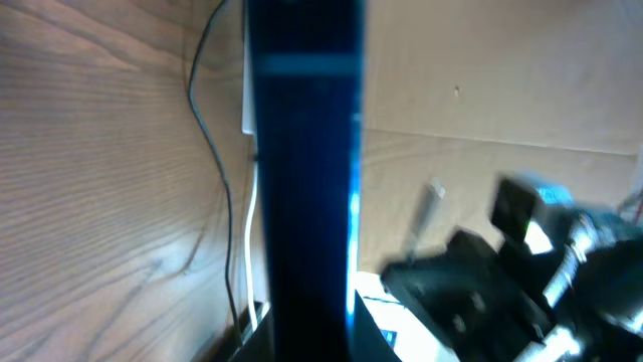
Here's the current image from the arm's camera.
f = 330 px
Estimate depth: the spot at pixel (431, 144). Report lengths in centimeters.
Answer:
Somewhere near 85.7 centimeters.
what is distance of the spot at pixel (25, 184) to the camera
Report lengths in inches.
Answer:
Somewhere near 7.5 inches.
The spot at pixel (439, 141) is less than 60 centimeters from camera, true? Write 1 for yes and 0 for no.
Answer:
0
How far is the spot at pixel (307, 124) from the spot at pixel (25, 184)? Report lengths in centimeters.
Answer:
Looks like 22.1 centimeters.
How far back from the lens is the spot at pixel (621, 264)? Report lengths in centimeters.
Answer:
21.4 centimeters.
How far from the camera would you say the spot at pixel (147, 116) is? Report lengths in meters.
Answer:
It's roughly 0.284 meters from the lens.
